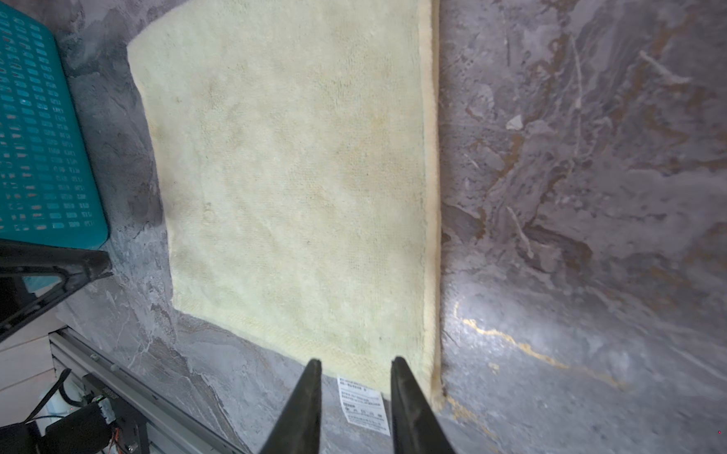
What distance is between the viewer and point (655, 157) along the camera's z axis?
0.329 feet

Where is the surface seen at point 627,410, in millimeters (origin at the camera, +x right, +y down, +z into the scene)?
(105, 68, 116)

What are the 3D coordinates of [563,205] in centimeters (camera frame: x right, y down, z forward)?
(8.1, -0.8, 11.5)

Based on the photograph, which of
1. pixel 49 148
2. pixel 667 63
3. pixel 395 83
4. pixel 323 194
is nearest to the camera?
pixel 667 63

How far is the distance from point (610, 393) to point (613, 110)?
0.105 metres

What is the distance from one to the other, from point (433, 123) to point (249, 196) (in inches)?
5.13

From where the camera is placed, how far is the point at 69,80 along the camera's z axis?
1.117ft

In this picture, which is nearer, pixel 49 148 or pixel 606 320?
pixel 606 320

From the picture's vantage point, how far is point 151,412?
13.75 inches

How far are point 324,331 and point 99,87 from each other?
0.368m

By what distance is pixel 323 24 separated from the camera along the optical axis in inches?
5.83

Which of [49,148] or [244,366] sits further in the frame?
[49,148]

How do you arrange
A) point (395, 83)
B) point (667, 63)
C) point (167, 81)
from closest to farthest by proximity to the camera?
point (667, 63) → point (395, 83) → point (167, 81)

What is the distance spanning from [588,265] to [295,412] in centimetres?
11.9

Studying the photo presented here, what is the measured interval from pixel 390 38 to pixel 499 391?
17.0 centimetres

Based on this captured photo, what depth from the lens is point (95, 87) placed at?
0.307m

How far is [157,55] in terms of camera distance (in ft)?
0.728

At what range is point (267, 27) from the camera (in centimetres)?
16.5

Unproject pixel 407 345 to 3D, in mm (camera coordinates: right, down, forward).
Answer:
(23, 60, 154)

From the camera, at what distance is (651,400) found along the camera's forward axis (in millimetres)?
112

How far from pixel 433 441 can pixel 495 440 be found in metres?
0.109

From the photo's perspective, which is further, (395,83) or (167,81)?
(167,81)

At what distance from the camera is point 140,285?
0.316m
